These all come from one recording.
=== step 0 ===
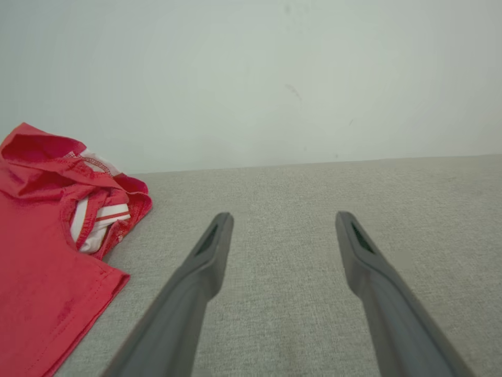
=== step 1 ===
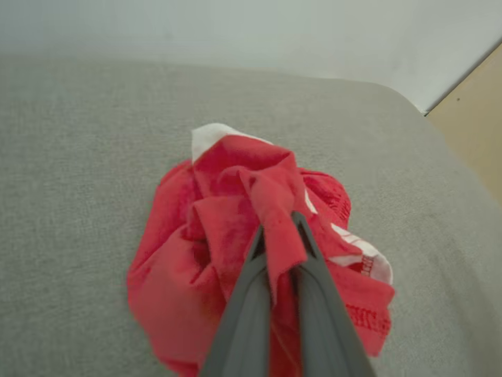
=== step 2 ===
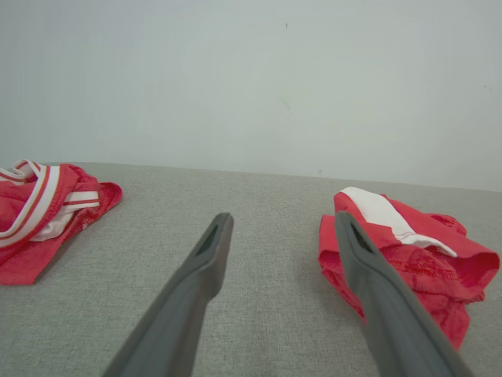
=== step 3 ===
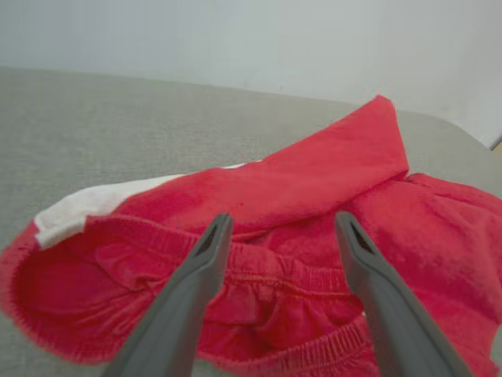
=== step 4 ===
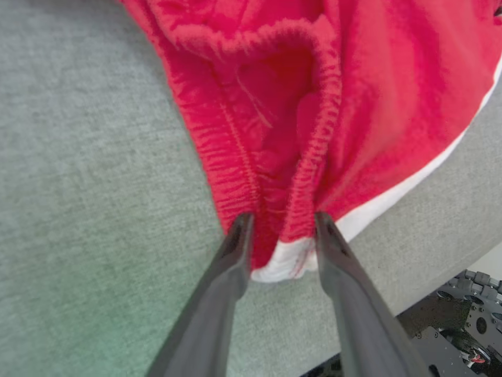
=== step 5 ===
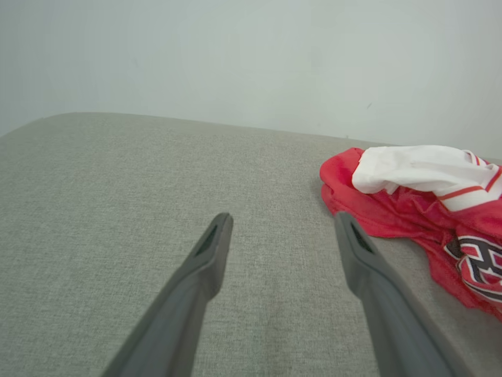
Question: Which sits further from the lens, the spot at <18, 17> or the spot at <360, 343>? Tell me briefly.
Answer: It's the spot at <18, 17>.

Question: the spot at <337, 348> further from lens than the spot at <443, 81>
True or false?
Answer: false

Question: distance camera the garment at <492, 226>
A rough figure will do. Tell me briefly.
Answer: The camera is 6 inches from the garment at <492, 226>.

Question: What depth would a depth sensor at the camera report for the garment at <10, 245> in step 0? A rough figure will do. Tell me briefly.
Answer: It's about 8 inches away.

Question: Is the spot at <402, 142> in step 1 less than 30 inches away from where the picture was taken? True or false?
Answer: true

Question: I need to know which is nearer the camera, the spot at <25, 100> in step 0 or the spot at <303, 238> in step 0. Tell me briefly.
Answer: The spot at <303, 238> in step 0 is closest.

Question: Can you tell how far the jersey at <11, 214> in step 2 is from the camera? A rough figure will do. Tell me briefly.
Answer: 9 inches or so.

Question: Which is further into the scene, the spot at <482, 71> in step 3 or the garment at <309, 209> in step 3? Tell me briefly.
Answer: It would be the spot at <482, 71> in step 3.

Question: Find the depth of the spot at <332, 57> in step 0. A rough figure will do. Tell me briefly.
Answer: The depth is 22 inches.

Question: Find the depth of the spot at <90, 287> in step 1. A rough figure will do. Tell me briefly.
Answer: The camera is 6 inches from the spot at <90, 287> in step 1.

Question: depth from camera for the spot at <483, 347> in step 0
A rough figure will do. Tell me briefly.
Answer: Roughly 6 inches.

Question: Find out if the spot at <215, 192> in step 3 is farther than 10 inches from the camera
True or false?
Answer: false

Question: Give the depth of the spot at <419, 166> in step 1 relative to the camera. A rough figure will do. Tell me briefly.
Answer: About 15 inches from the camera.

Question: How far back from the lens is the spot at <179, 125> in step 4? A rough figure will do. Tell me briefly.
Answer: I'd say 4 inches.

